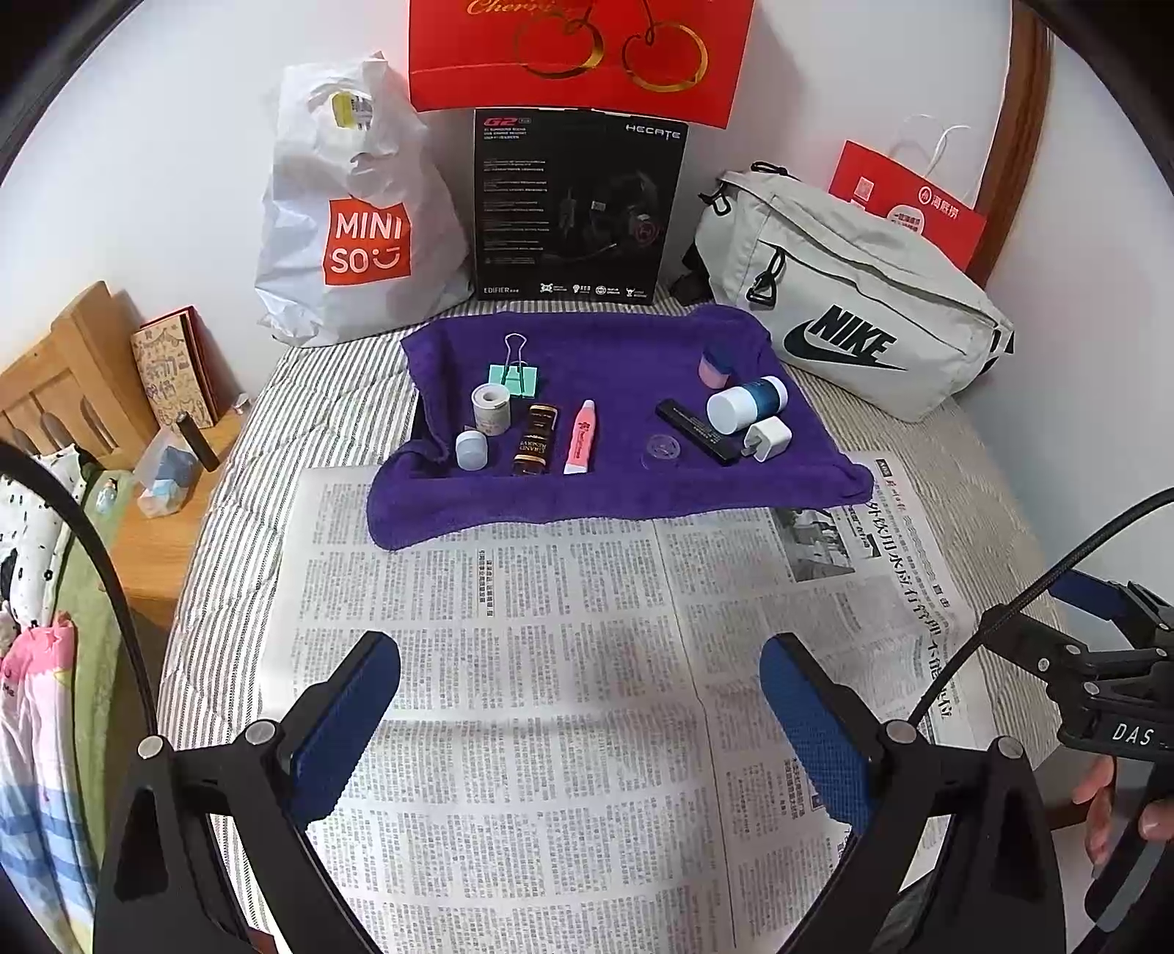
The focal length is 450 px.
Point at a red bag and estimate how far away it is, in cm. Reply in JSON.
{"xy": [870, 180], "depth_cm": 34.9}
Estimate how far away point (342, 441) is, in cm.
34.5
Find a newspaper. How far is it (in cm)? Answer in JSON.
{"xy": [580, 770], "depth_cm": 21.3}
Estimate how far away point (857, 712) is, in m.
0.071
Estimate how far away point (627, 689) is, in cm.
24.4
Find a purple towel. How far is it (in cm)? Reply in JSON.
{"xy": [625, 362], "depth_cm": 41.8}
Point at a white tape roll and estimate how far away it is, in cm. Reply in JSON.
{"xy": [491, 398], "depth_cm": 33.9}
